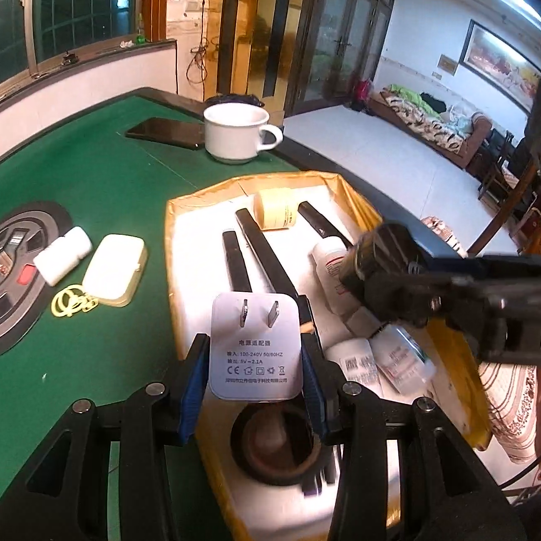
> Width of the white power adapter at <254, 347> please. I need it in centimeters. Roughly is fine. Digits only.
4
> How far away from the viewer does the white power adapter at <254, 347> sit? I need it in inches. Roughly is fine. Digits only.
4
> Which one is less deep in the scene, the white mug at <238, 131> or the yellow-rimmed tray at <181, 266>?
yellow-rimmed tray
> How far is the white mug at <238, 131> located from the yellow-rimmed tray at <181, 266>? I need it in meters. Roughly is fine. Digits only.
0.19
